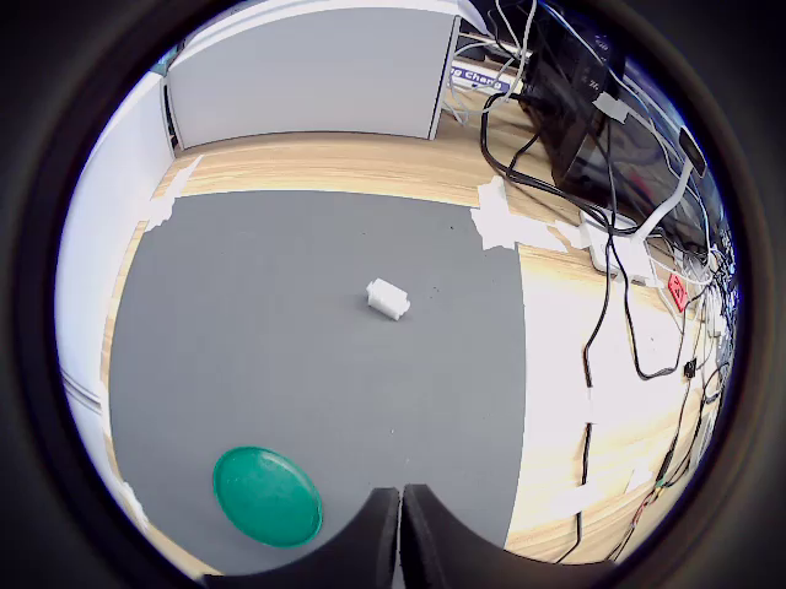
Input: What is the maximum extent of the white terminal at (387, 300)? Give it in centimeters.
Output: It's about 3.2 cm long.
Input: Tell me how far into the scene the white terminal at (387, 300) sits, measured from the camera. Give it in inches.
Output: About 9.4 in.
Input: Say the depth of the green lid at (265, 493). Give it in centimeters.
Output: It's about 18.4 cm away.
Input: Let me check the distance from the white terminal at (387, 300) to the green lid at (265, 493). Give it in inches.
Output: approx 6.6 in
